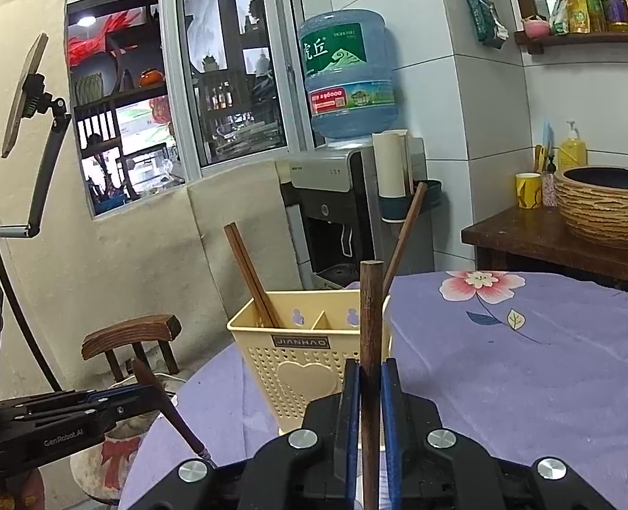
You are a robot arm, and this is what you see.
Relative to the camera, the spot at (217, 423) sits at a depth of 41.0 cm.
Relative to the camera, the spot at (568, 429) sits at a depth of 26.0 cm.
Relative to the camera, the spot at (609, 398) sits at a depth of 26.8 cm.
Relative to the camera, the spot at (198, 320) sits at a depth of 110.2 cm.
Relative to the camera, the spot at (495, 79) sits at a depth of 89.2 cm.
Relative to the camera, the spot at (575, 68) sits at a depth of 80.0 cm.
